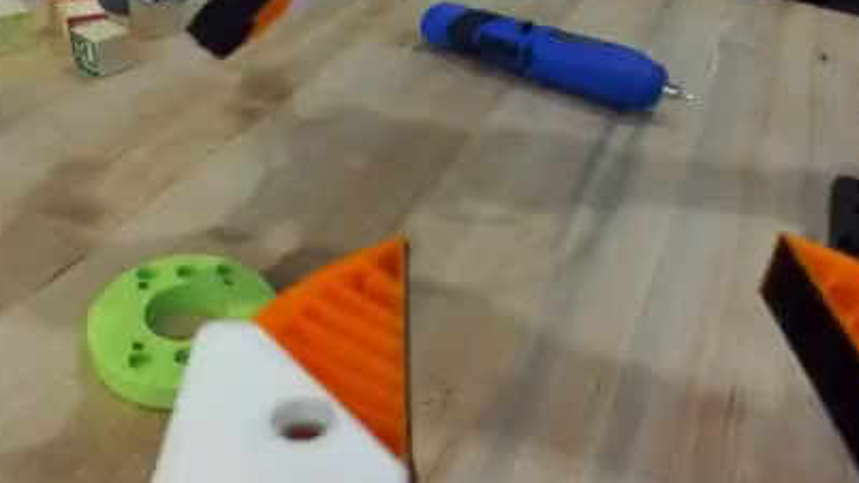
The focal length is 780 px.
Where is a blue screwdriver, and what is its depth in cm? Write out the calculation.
Pixel: (575, 63)
Opposite edges: (426, 13), (679, 98)
Apparent size = sqrt((679 - 426)^2 + (98 - 13)^2) = 267 px
Real size: about 22.2 cm
Depth = focal length * real size / apparent size = 780 * 22.2 / 267 = 64.9 cm
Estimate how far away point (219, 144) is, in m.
0.518
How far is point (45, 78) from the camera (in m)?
0.565
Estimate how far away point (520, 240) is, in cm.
46.8
